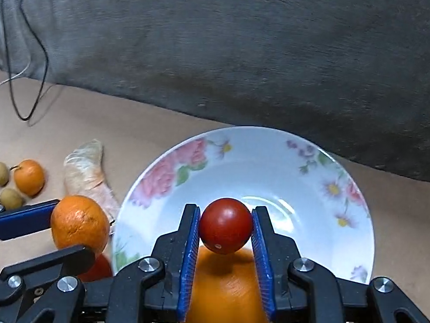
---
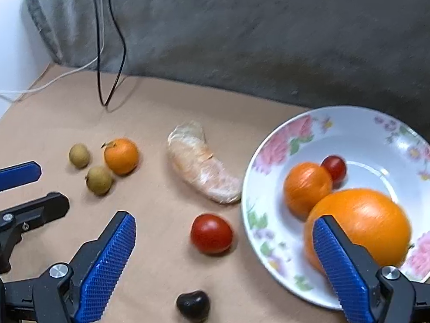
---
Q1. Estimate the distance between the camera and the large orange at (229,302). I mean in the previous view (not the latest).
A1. The large orange at (229,302) sits about 112 mm away.

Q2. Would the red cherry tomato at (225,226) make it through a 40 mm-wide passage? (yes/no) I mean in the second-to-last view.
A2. Yes.

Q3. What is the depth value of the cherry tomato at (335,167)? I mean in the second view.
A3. About 206 mm from the camera.

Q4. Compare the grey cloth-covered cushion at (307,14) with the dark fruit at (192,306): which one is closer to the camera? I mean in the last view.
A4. Closer: the dark fruit

